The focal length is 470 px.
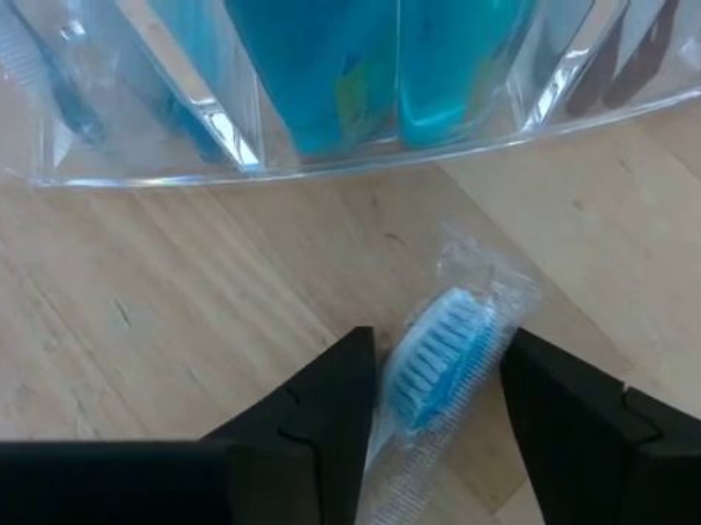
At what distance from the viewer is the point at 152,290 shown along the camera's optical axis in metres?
0.109

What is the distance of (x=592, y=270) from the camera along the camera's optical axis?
0.101 metres

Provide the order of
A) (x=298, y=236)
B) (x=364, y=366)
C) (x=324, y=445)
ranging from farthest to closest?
(x=298, y=236) > (x=364, y=366) > (x=324, y=445)

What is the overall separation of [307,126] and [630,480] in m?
0.080

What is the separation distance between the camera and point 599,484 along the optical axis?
0.062 metres

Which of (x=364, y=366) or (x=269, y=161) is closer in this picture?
(x=364, y=366)

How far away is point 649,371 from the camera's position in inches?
3.81

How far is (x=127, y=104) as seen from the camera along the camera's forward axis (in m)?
0.105

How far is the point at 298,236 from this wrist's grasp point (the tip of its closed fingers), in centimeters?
4.0

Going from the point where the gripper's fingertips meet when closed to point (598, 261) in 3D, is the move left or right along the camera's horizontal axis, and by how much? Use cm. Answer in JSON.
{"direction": "right", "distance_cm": 3.6}

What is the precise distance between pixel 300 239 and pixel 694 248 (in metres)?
0.090

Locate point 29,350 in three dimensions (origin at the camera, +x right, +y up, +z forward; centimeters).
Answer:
(-7.0, -1.9, 10.9)

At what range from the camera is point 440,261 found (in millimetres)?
104

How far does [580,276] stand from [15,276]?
0.127 metres

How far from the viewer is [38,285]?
0.111 m

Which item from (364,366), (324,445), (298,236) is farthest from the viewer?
(298,236)

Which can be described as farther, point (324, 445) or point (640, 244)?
point (640, 244)

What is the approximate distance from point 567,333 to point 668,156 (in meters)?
0.049

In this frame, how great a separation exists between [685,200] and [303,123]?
0.088 meters

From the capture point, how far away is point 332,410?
0.066 metres

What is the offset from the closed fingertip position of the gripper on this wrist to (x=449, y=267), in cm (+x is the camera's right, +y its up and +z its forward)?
(0.2, 1.8, -0.4)

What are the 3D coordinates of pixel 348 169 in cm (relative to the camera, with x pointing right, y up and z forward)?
(0.0, 2.2, 11.0)

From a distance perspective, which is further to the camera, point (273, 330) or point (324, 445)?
point (273, 330)

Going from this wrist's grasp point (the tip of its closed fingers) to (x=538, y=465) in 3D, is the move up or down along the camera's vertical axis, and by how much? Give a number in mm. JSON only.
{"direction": "down", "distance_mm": 18}

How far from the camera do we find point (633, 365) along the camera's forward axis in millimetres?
97

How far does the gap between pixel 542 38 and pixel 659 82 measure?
0.106ft

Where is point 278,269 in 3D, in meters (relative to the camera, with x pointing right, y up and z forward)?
(-0.016, -0.001, 0.107)
